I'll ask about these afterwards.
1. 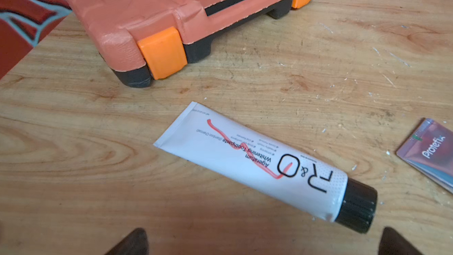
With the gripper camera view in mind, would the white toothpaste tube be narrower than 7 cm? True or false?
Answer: true
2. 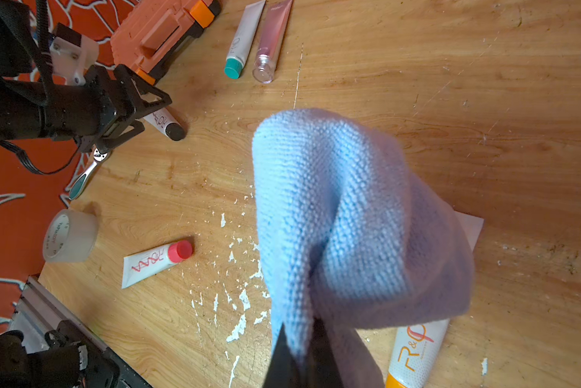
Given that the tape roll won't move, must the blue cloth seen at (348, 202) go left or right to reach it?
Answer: left
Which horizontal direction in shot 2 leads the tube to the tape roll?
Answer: left
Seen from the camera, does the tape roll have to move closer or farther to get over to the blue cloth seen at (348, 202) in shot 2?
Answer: closer
